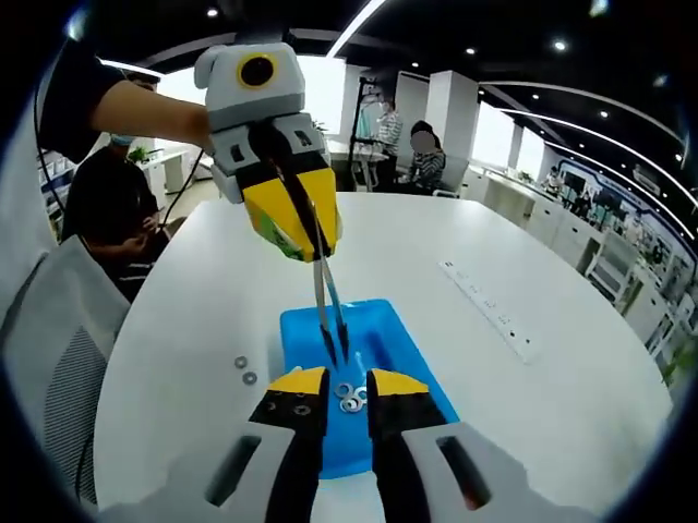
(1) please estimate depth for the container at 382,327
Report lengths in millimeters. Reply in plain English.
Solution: From the lens, the container at 382,327 is about 263 mm away.
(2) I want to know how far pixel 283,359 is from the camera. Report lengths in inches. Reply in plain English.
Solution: The distance between the lens and pixel 283,359 is 9.3 in.
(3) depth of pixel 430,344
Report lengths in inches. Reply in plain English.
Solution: The camera is separated from pixel 430,344 by 10.7 in.
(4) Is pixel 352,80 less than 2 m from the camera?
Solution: no
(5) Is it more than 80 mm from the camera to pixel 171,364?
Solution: yes
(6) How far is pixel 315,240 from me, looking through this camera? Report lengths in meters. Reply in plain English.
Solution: Looking through the camera, pixel 315,240 is about 0.103 m away.
